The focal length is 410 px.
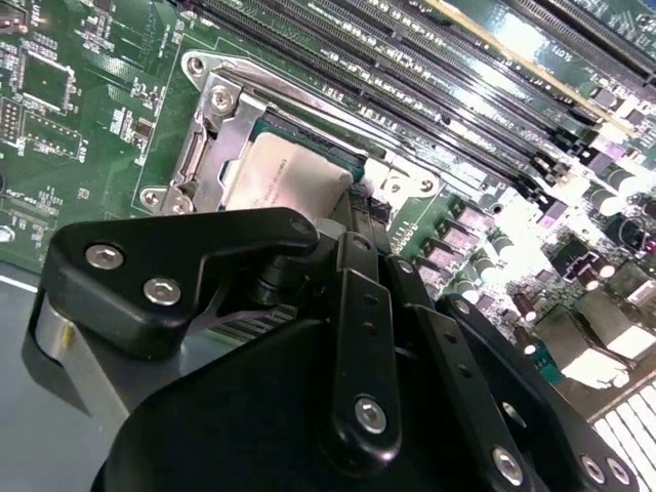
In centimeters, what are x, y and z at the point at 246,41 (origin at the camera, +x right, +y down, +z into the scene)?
(-2.6, -6.6, 13.1)

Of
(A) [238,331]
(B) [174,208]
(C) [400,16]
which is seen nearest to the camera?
(C) [400,16]

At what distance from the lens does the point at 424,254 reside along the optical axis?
17.2 centimetres

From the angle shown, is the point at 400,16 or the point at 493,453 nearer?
the point at 493,453

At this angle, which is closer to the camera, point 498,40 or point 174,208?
point 498,40

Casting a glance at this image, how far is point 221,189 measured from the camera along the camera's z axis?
15.3 centimetres

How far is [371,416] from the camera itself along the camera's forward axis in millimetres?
63

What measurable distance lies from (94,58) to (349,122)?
0.089 metres

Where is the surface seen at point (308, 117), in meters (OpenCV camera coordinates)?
(-0.006, -0.045, 0.143)

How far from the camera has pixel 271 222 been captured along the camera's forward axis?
10.8cm

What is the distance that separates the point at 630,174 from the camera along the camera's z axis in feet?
0.491

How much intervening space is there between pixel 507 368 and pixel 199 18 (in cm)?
13.7

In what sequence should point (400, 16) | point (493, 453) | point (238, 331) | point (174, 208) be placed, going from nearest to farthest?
point (493, 453), point (400, 16), point (174, 208), point (238, 331)

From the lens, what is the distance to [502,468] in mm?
63

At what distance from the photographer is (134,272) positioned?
72 mm

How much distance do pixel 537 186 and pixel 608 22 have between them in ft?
0.180

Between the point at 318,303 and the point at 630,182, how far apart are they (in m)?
0.132

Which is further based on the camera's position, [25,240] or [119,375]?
[25,240]

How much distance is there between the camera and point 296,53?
0.132 metres

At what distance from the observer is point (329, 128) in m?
0.146

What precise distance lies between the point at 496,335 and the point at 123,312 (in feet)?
0.306

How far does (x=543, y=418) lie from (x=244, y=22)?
0.137 metres

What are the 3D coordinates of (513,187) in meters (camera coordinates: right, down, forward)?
(0.071, -0.022, 0.155)
